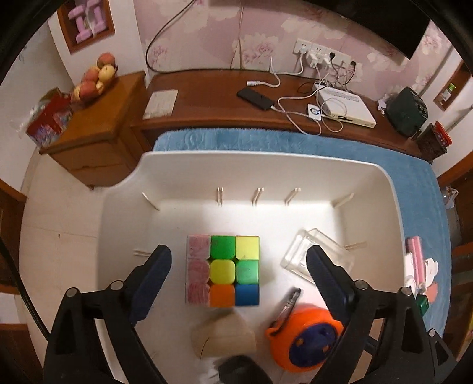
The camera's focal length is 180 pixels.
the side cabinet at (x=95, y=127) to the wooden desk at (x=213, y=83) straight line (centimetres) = 54.1
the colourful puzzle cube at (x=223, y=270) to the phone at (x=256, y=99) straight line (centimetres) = 71.7
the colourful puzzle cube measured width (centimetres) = 1.8
